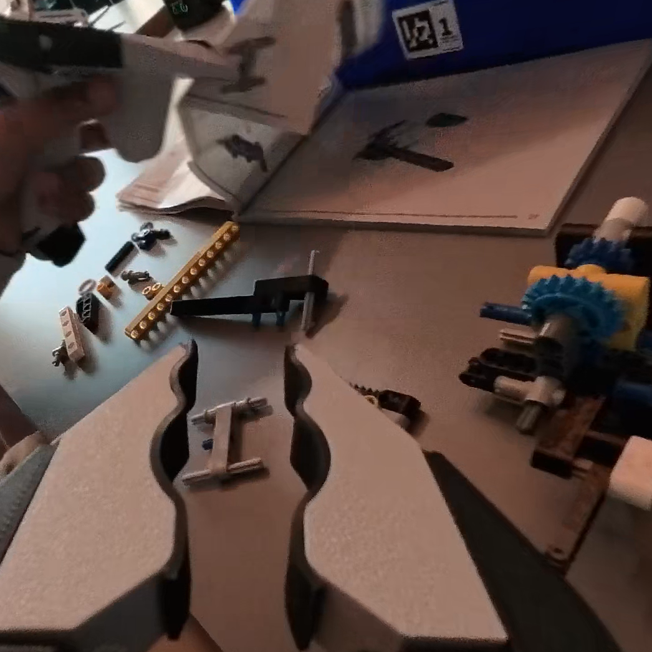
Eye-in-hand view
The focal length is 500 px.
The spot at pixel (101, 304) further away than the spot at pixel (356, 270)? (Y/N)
Y
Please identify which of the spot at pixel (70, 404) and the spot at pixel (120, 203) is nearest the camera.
The spot at pixel (70, 404)
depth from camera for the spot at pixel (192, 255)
34.3 centimetres
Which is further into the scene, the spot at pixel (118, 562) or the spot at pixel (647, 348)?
The spot at pixel (647, 348)
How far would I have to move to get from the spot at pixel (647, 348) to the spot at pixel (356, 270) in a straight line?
13.5 centimetres
